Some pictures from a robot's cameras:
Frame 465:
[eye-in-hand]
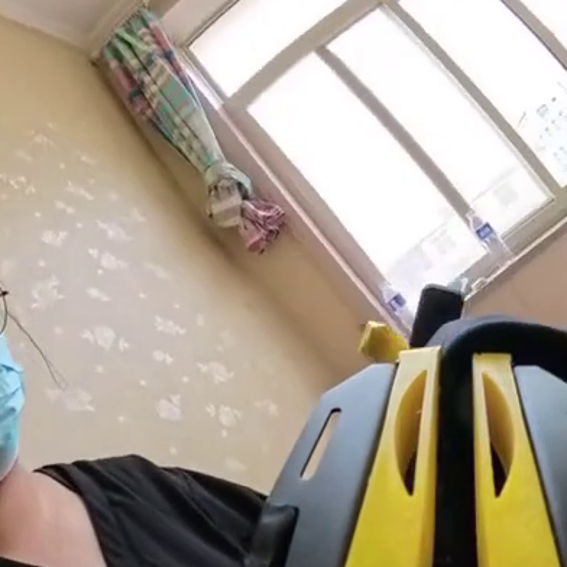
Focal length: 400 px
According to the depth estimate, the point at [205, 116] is 2.03 meters from the camera.
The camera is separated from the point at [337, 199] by 2.00 meters.
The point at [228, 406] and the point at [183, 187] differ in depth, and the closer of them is the point at [228, 406].
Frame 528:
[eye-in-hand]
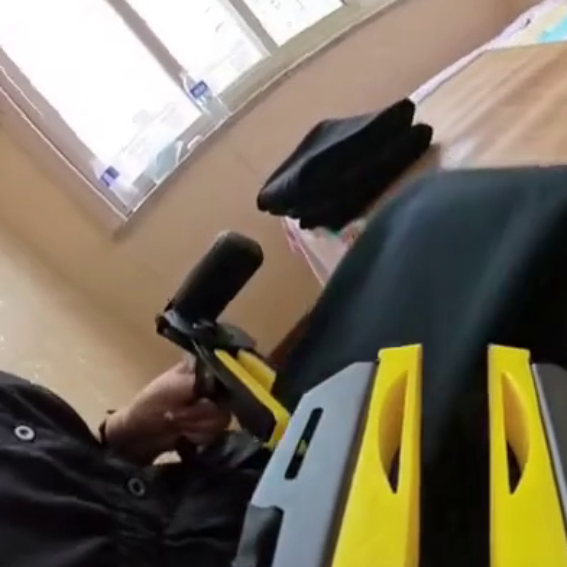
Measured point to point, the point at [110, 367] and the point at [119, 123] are 1.04 meters apart.
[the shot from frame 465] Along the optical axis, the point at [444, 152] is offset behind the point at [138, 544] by 1.35 meters.
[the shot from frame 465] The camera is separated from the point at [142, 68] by 1.99 meters.
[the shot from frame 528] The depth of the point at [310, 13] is 1.89 meters.
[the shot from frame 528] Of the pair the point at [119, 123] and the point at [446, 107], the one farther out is the point at [119, 123].
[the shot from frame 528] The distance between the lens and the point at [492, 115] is 0.92 meters.
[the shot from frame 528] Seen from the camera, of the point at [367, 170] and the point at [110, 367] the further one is the point at [110, 367].
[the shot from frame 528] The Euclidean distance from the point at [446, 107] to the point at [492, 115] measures 0.24 meters.
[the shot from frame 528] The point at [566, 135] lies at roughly 0.66 meters from the camera.
